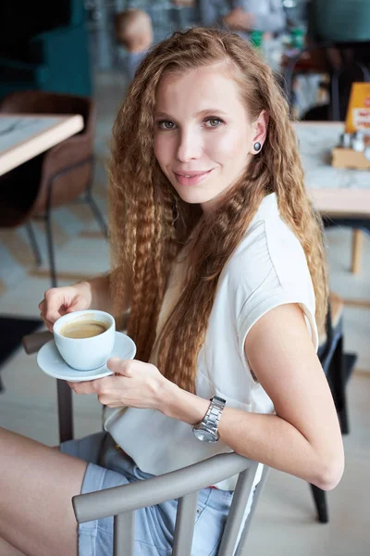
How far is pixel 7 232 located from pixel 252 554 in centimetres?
246

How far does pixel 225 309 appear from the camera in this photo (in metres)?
0.97

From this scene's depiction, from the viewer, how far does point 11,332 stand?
258 cm

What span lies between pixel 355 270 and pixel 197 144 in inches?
81.9

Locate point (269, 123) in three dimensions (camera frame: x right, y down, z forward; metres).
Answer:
(0.14, -0.26, 1.08)

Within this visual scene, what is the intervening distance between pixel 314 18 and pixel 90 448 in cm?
217

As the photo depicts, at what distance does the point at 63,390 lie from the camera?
126 centimetres

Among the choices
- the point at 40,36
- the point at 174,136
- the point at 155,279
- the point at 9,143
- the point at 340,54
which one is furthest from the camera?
the point at 40,36

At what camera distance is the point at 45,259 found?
10.6 ft

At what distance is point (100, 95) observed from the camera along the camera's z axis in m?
6.98

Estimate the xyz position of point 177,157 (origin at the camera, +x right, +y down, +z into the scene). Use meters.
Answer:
(-0.01, -0.19, 1.04)

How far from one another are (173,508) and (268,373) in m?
0.32

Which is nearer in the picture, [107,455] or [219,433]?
[219,433]

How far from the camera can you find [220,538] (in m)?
1.05

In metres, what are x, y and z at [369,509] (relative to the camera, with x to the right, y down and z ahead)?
(0.49, 0.62, 1.75)

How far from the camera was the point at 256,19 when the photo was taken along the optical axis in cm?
443

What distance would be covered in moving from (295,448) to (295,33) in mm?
4112

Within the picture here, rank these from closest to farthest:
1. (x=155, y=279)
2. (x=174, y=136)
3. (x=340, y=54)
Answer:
(x=174, y=136) < (x=155, y=279) < (x=340, y=54)

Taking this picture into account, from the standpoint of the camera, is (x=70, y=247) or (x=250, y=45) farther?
(x=70, y=247)

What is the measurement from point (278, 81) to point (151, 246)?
384mm

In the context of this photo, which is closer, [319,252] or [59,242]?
[319,252]

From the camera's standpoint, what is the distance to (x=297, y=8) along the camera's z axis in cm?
727

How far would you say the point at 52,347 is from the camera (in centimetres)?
104
